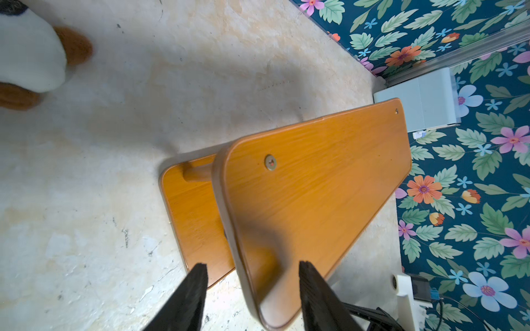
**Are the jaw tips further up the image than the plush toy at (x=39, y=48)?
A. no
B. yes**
A. no

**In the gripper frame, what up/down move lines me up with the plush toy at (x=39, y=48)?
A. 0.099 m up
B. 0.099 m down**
A. 0.099 m up

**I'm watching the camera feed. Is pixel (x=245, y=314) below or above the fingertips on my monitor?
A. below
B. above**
A. below

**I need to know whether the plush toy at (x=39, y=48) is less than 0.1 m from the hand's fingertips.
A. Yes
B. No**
B. No

